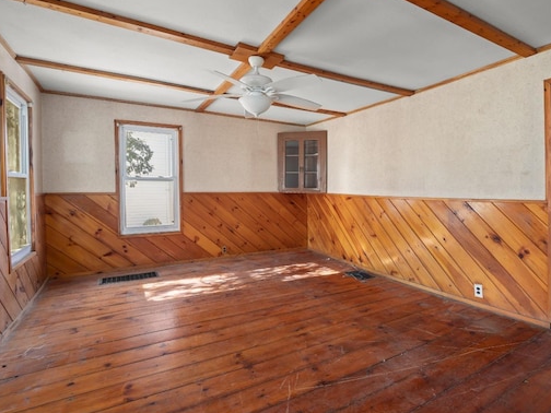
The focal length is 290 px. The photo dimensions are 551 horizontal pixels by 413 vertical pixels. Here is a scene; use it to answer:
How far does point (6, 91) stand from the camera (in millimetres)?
2815

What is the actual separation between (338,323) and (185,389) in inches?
52.3

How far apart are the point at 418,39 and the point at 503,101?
3.59ft

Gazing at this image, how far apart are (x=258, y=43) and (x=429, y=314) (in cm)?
291

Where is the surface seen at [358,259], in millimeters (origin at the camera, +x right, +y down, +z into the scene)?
(1303, 824, 4477)

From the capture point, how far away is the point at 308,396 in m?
1.67

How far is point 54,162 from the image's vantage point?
404 cm

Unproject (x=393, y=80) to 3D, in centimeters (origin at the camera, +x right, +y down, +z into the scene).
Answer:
(133, -142, 318)

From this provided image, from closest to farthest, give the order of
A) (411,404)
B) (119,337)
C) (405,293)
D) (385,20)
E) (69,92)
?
(411,404), (385,20), (119,337), (405,293), (69,92)

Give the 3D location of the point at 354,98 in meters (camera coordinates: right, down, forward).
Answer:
(1.09, -1.46, 3.87)

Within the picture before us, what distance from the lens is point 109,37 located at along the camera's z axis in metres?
2.50

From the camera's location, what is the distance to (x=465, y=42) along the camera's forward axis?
2.30m

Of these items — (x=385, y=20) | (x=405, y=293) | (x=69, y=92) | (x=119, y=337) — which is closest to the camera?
(x=385, y=20)

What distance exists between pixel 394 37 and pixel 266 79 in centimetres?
110

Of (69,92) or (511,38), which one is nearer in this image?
(511,38)

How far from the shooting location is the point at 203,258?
16.2 feet

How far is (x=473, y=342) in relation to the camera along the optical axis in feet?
7.05

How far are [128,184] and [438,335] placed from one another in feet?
14.3

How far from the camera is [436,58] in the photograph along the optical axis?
2603 mm

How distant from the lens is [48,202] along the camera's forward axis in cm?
403

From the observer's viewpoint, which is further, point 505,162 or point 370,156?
point 370,156

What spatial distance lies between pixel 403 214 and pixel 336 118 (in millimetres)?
2095

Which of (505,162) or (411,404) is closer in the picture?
(411,404)
